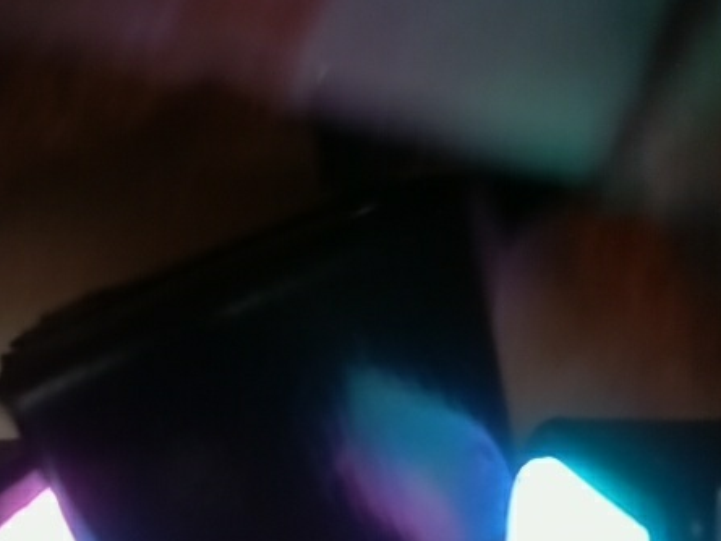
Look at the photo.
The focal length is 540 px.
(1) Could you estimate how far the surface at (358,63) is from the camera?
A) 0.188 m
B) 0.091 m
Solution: B
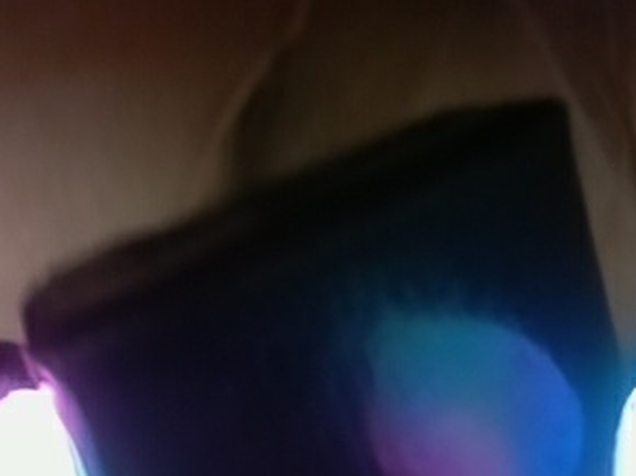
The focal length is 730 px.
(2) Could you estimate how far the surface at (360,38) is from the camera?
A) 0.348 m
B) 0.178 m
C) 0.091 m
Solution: C
